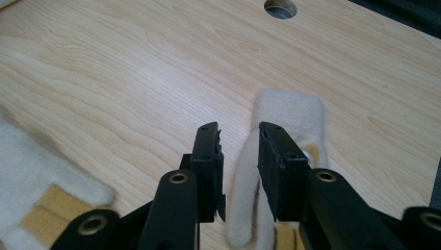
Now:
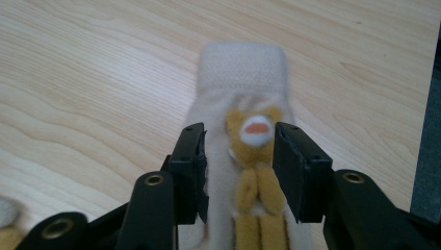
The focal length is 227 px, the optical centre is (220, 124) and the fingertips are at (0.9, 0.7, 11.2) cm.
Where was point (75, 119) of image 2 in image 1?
[157, 132]
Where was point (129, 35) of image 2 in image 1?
[202, 74]
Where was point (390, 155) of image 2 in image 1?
[405, 199]
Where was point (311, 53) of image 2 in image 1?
[344, 106]
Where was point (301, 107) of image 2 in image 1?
[332, 149]
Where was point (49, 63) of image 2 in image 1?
[141, 87]
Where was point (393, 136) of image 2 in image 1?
[408, 184]
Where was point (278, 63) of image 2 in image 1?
[318, 111]
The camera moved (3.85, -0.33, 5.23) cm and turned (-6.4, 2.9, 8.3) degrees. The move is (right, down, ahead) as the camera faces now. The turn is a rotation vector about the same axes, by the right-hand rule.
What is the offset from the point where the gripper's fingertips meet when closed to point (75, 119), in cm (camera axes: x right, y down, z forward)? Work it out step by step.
Same point in image 1: (157, 132)
Lens distortion: small
Without the rotation = (157, 132) rotated by (6.4, -2.9, -8.3) degrees = (144, 117)
Shift in x = 144 - 75 = 69 px
Pixels from centre = 144 - 220 = -76 px
Depth = (focal length * move right - pixels from centre * move ahead) / shift = (227 * 3.85 - (-76) * 5.23) / 69 = (873.95 - (-397.48)) / 69 = 1271.43 / 69 = 18.4 cm
Right of the camera ~ -11.9 cm
Down from the camera ~ -0.5 cm
Offset = (right, down, depth) - fingertips = (-11.9, -0.5, 18.4) - (0.9, 0.7, 11.2) = (-12.8, -1.2, 7.2) cm
Is that point where the fingertips would close? no
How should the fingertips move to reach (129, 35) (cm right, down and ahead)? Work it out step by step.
Same point in image 1: (202, 74)
Lens distortion: small
Without the rotation = (202, 74) rotated by (6.4, -2.9, -8.3) degrees = (180, 50)
Shift in x = 180 - 129 = 51 px
Pixels from centre = 180 - 220 = -40 px
Depth = (focal length * move right - pixels from centre * move ahead) / shift = (227 * 3.85 - (-40) * 5.23) / 51 = (873.95 - (-209.2)) / 51 = 1083.15 / 51 = 21.2 cm
Right of the camera = (x - centre x) * depth / focal length = (129 - 220) * 21.2 / 227 = -8.5 cm
Down from the camera = (y - centre y) * depth / focal length = (35 - 124) * 21.2 / 227 = -8.3 cm
Offset = (right, down, depth) - fingertips = (-8.5, -8.3, 21.2) - (0.9, 0.7, 11.2) = (-9.4, -9.0, 10.0) cm
Is that point where the fingertips would close? no
